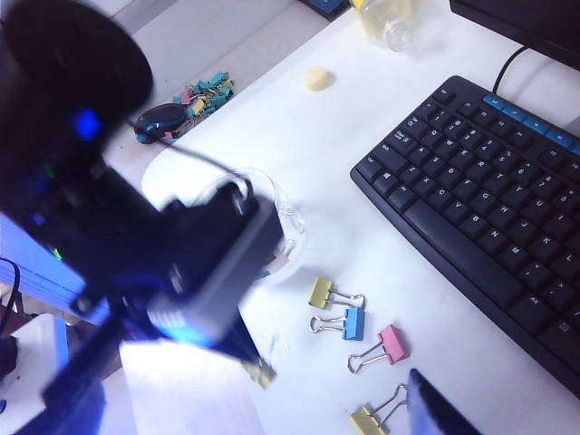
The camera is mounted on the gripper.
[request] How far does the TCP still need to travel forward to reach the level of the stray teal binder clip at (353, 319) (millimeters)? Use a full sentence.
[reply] The fingertips would draw even with the stray teal binder clip at (353, 319) after a forward move of 187 mm.
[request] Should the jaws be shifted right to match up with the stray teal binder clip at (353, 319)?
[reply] yes
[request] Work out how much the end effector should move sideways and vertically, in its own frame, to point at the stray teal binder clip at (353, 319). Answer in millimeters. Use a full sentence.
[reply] It's 54 mm to the right and 171 mm down in the gripper's frame.
